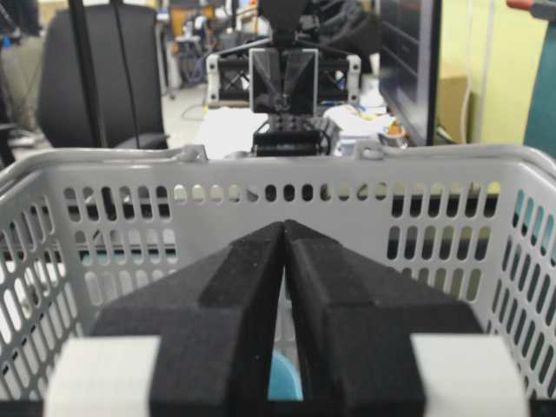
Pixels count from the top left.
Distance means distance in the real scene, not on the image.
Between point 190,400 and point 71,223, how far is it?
About 12.9 in
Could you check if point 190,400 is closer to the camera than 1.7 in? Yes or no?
No
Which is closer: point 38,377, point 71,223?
Point 38,377
